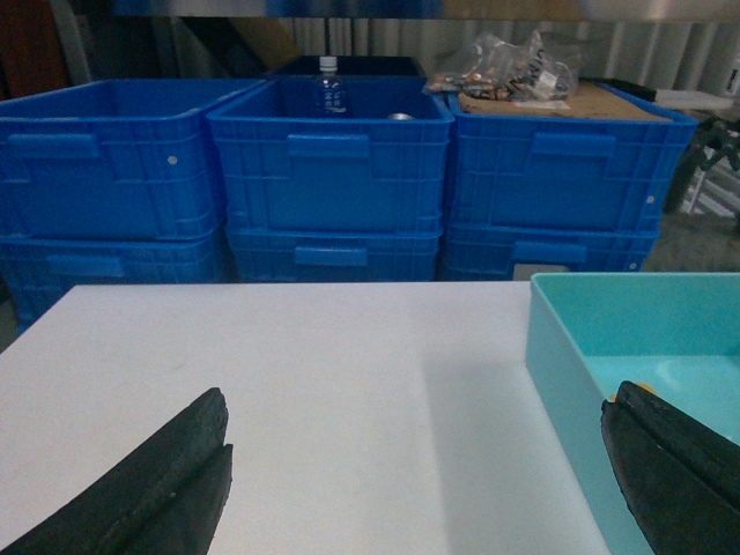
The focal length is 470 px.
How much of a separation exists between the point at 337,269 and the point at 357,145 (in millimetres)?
187

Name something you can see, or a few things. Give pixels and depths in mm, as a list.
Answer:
- white counter (301, 369): 490 mm

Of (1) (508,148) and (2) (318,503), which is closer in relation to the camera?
(2) (318,503)

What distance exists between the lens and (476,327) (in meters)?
0.557

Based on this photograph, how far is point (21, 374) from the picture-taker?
0.481 meters

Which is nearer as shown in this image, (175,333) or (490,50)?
(175,333)

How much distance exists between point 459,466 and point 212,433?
32.7 cm

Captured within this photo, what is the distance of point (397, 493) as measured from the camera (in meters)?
0.362

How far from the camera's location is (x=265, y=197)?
639 mm

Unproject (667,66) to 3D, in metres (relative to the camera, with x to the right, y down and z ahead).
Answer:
(1.220, -0.954, 1.979)

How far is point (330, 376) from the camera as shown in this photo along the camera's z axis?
481 mm

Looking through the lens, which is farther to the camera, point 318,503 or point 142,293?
point 142,293

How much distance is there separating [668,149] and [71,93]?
0.916 metres

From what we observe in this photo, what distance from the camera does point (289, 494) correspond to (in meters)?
0.360

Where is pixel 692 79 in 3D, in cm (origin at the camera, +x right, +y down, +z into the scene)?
(134.3, -91.3, 200.9)

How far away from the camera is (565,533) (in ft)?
1.093

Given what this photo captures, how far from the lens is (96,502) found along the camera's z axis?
0.071m

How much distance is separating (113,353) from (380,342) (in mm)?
294
